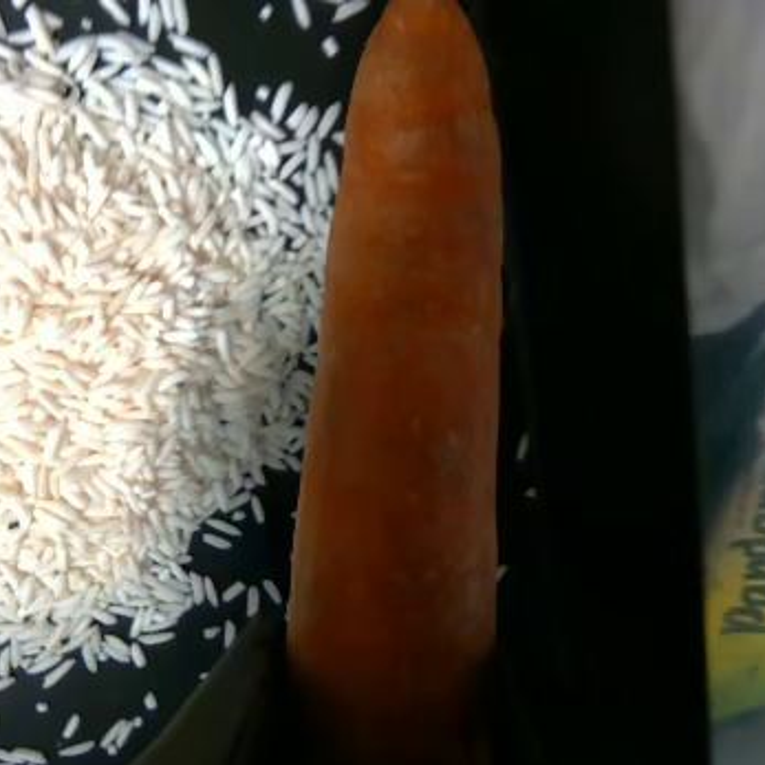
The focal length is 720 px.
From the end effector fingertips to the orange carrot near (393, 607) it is 2.0 cm.
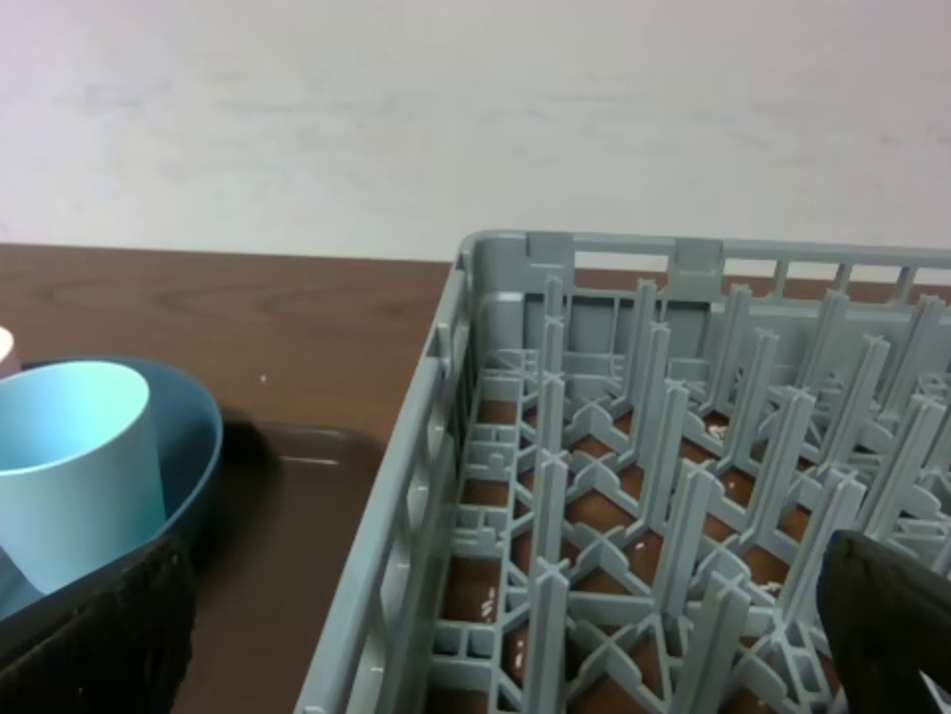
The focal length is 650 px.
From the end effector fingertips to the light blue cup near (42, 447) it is 27.1 cm.
